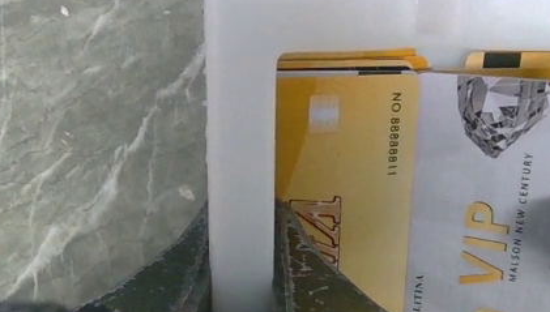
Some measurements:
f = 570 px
### Can you measure the spot at (102,171) to the spot at (382,112), in centimetres? Format: JSON
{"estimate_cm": 9.2}

### I'd like the distance from the camera to the spot at (263,154). [centimetres] Format: JSON
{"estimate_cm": 8.8}

### distance from camera to the spot at (382,112), in centimetres? Format: JSON
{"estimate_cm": 15.7}

